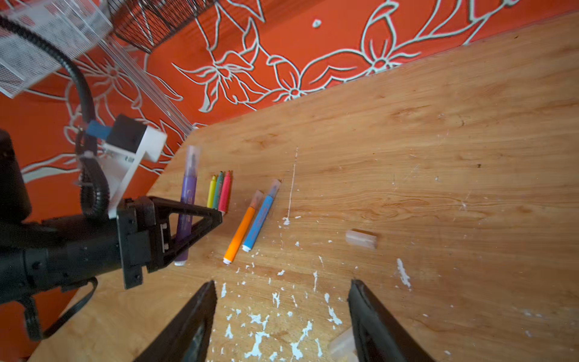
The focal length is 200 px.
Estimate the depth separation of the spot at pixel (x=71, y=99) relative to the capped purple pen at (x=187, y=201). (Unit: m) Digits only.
0.332
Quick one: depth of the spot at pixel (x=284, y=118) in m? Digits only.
0.547
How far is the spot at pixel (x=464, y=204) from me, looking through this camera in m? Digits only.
0.237
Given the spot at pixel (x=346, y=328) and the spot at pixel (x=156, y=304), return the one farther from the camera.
spot at pixel (x=156, y=304)
